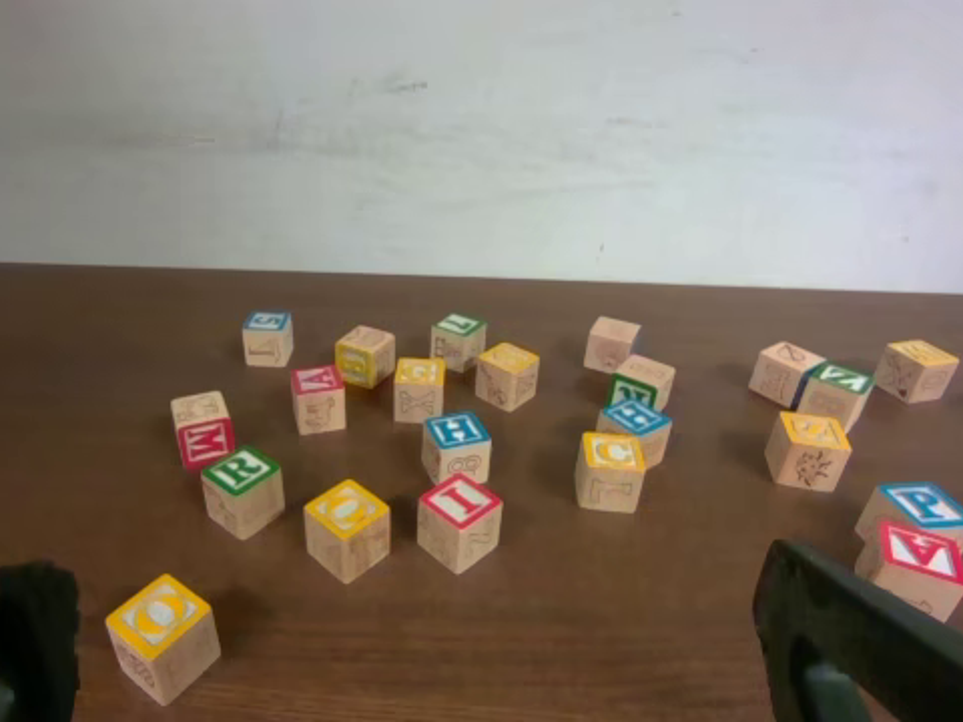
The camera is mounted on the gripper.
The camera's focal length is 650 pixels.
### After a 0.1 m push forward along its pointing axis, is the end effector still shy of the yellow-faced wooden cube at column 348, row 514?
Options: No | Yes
Yes

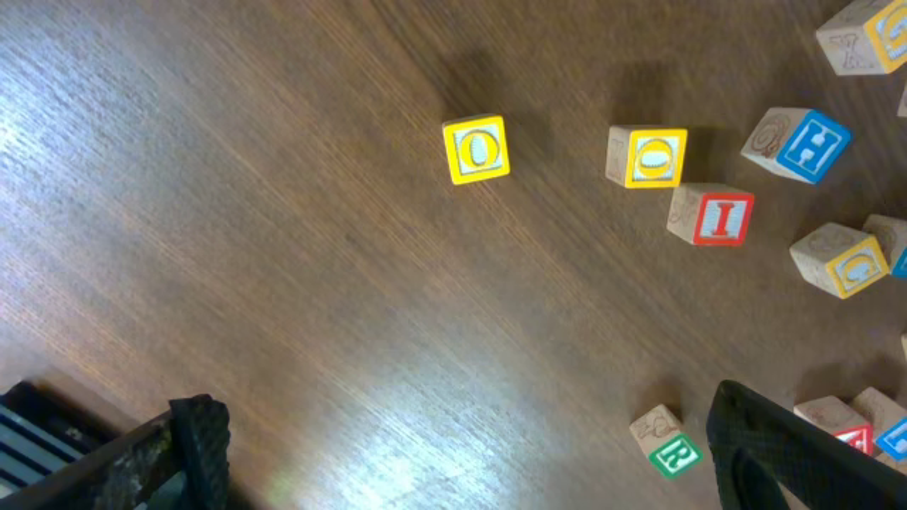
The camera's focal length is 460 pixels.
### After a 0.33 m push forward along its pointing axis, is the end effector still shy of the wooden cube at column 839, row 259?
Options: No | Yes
No

